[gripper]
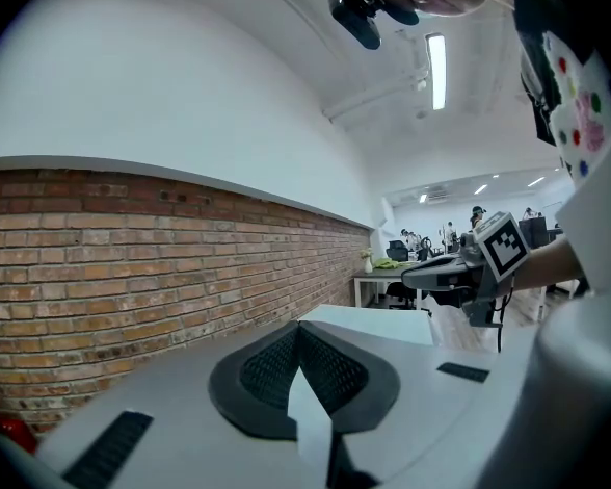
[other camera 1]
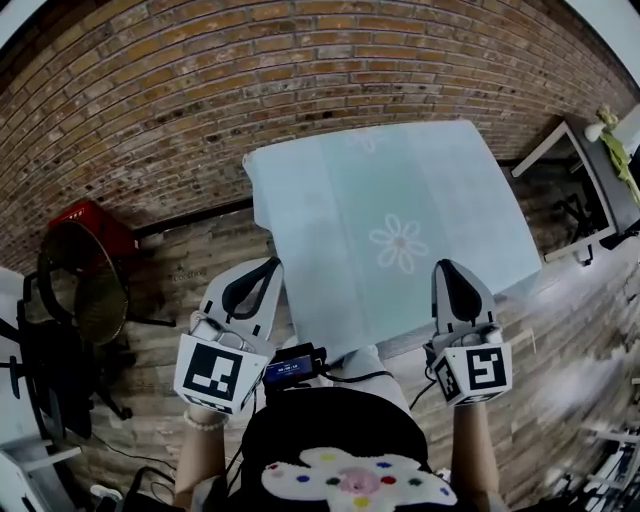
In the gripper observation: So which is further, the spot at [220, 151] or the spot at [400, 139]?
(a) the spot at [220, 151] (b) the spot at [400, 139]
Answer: b
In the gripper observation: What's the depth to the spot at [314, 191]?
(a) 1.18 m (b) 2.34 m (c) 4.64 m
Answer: a
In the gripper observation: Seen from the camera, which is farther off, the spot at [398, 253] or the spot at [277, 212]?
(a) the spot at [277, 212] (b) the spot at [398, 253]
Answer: b
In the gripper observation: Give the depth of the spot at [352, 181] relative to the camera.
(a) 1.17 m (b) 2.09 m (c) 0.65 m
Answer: b
